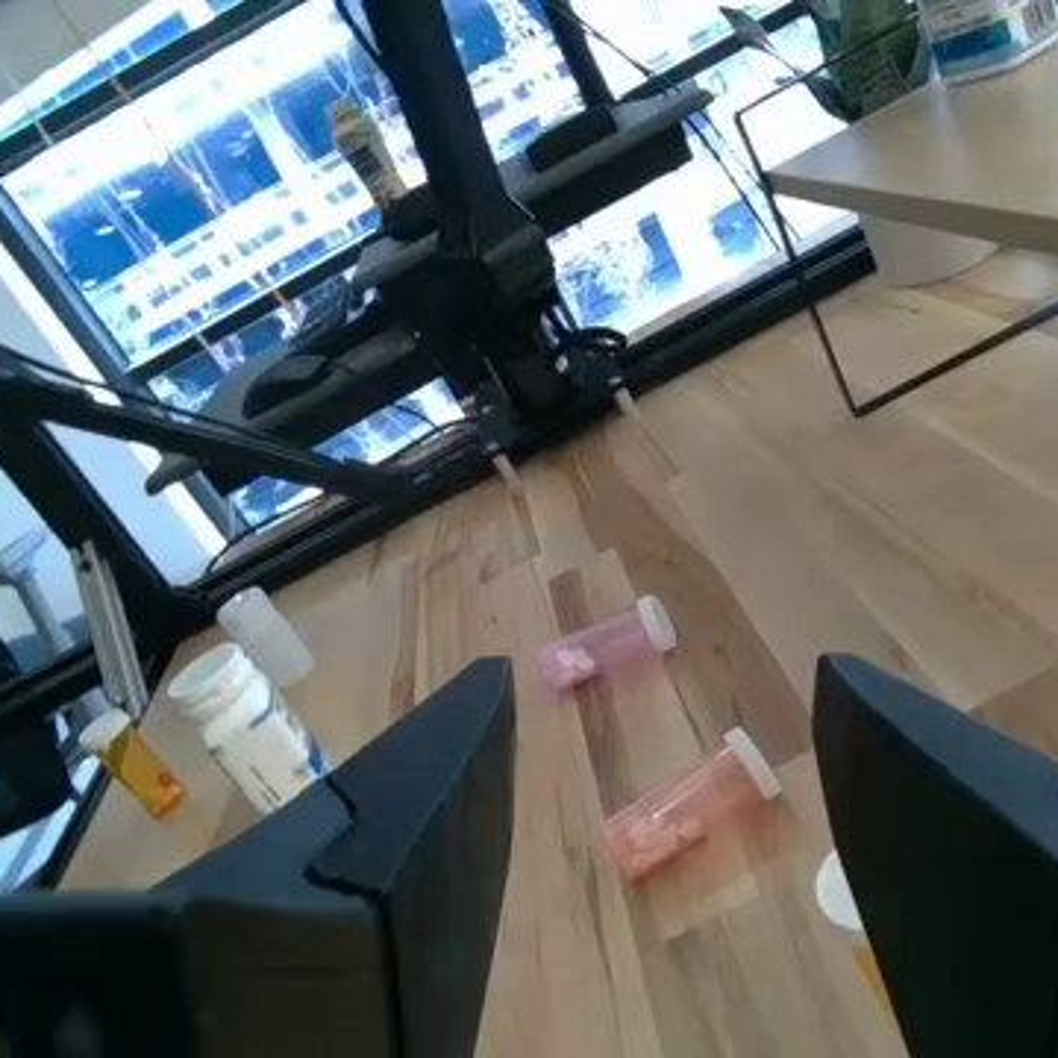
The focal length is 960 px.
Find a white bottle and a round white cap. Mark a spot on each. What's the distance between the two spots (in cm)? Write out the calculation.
White bottle: at (254, 621), depth: about 58.8 cm
Round white cap: at (110, 724), depth: about 52.2 cm
Difference across the image: about 7.6 cm
Depth difference = 58.8 - 52.2 = 6.6 cm
Total distance = sqrt(difference across the image^2 + depth difference^2) = sqrt(7.6^2 + 6.6^2) = 10.1 cm
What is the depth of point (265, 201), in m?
2.48
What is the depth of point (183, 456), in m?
0.72
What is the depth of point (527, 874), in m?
0.36
